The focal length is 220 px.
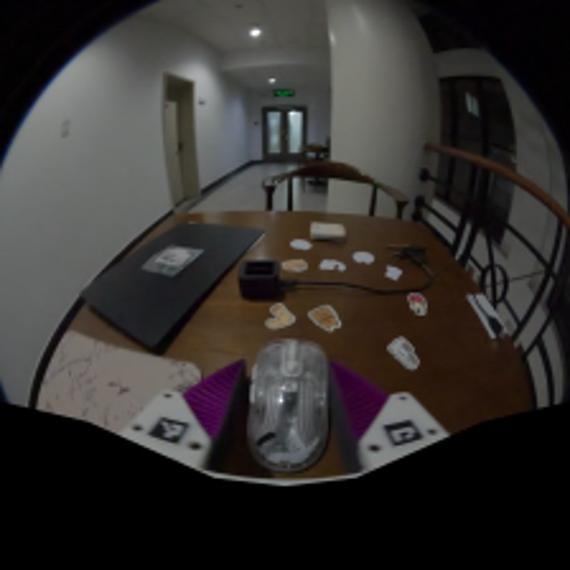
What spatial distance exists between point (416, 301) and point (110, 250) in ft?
7.263

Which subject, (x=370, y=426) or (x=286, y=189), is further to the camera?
(x=286, y=189)

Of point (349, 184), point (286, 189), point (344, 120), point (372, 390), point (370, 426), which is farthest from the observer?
point (286, 189)

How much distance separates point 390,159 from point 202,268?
1.332 m

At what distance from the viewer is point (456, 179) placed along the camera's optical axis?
12.218 feet

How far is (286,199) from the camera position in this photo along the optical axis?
3.192m

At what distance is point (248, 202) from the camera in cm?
302.5

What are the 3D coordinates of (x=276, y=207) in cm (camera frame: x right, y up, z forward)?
(-12.6, 104.1, 289.9)

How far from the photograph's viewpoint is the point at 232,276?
0.325m

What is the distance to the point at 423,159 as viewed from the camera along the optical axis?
1.033 meters

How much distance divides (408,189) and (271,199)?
3.088ft

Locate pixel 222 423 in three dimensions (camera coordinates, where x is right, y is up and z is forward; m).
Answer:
(-0.034, -0.075, 0.099)

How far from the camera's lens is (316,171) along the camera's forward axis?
1.075 metres

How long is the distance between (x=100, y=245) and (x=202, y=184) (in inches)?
93.42

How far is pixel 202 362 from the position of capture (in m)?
0.207

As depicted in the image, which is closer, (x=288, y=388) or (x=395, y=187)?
(x=288, y=388)

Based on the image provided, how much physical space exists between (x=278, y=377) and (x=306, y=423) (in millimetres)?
40

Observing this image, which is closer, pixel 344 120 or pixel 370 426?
pixel 370 426

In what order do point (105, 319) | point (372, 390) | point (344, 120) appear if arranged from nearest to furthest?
point (372, 390) < point (105, 319) < point (344, 120)

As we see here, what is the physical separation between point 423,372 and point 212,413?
8.19 inches

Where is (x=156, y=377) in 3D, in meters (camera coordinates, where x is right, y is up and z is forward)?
(-0.131, -0.095, 0.183)

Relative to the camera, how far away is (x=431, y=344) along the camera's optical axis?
21.9 centimetres

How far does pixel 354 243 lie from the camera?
1.366ft
